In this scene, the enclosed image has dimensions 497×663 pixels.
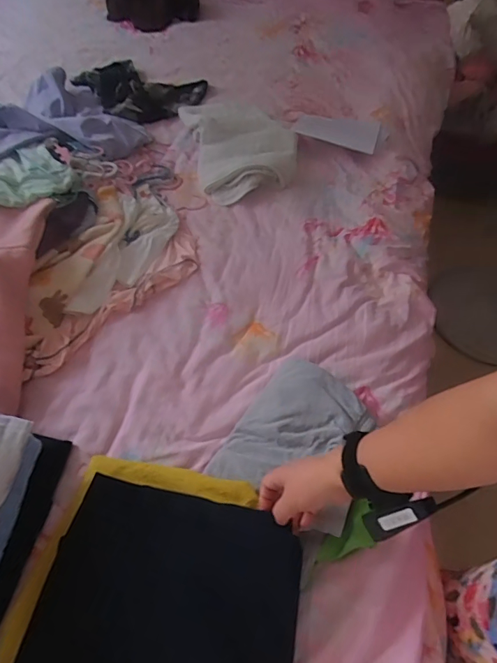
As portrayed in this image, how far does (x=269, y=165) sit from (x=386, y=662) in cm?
90.5

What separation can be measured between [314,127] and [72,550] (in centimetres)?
104.3

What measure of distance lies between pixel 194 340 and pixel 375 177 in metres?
0.63

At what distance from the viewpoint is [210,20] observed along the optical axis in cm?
126.9

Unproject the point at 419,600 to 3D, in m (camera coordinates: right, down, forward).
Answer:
(0.224, 0.352, 0.566)

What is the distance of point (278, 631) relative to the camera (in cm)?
49.4

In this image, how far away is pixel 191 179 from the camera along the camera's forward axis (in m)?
0.99

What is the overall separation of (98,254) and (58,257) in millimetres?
68

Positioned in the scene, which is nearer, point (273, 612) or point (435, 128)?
point (273, 612)

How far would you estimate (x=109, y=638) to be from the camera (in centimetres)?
47.6

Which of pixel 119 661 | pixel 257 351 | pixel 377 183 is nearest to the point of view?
pixel 119 661

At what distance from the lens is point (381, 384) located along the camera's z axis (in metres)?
0.71

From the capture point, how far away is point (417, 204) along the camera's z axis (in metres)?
0.99

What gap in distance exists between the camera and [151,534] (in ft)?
1.75

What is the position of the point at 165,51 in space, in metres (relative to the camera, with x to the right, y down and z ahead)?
(-0.233, -0.789, 1.221)

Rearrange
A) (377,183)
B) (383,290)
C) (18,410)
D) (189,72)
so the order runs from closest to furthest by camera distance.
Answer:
(18,410) < (383,290) < (377,183) < (189,72)

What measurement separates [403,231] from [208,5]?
3.064 ft

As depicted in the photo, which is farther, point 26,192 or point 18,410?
point 26,192

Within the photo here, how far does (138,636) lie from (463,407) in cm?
42.8

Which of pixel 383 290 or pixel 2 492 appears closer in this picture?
pixel 2 492

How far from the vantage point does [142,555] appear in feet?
1.71

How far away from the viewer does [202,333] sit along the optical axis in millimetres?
763

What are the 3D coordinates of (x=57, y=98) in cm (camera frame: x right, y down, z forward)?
(-45.0, -55.1, 102.0)
